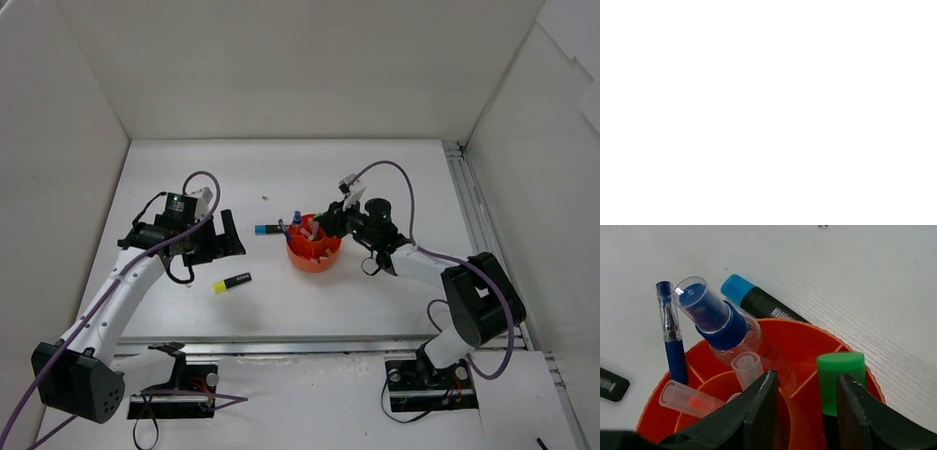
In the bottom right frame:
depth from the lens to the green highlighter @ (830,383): 160 millimeters
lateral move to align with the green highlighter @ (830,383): right by 12 millimeters
